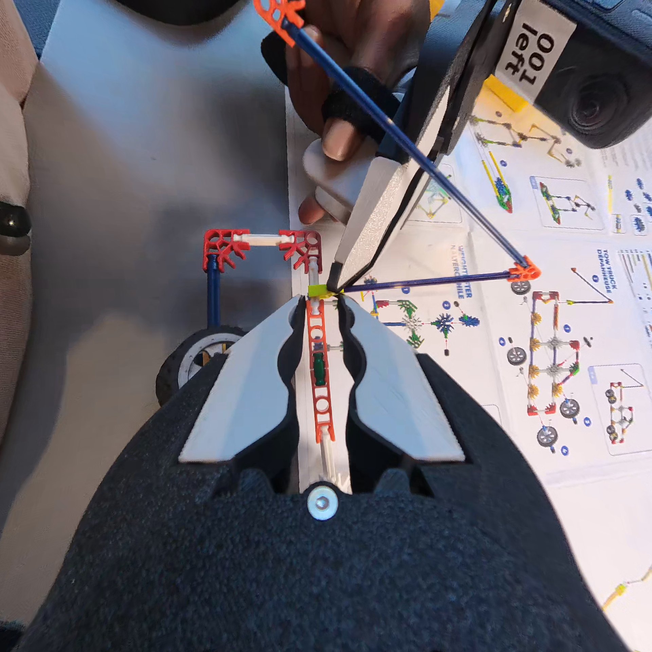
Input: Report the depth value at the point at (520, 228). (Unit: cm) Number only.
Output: 23.1
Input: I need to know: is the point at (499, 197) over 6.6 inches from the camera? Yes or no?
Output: Yes
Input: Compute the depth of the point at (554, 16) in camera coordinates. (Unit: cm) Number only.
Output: 12.5
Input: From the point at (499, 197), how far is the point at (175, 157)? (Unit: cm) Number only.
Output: 25.7
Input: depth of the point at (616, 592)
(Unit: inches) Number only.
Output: 7.0
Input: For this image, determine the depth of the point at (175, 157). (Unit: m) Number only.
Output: 0.187
